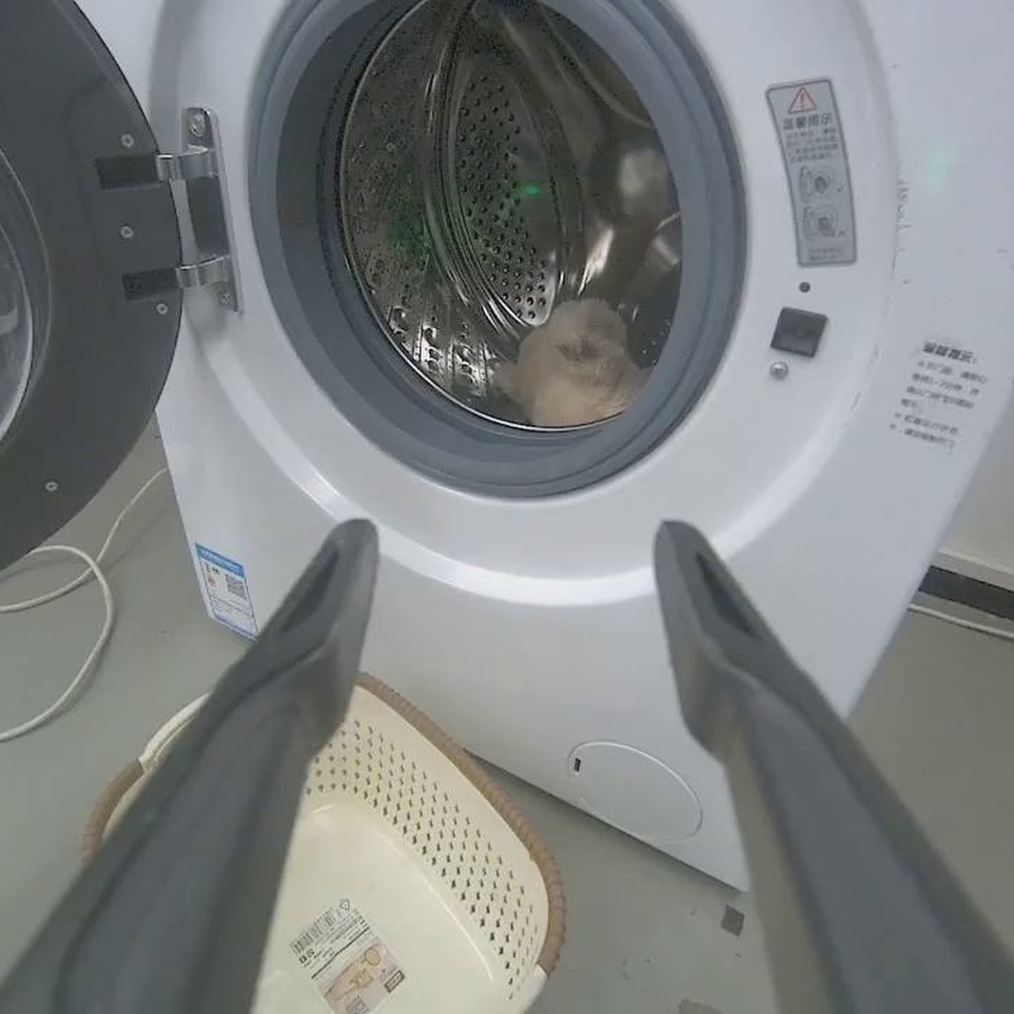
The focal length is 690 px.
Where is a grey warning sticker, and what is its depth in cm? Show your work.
Location: (811, 172)
Opposite edges: (798, 82), (833, 264)
Apparent size = √((833 - 798)² + (264 - 82)²) = 185 px
True size ≈ 8.2 cm
Distance from the camera = focal length · true size / apparent size = 690 · 8.2 / 185 = 30.6 cm
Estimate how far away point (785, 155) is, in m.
0.315
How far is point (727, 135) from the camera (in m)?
0.328
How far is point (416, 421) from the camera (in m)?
0.541
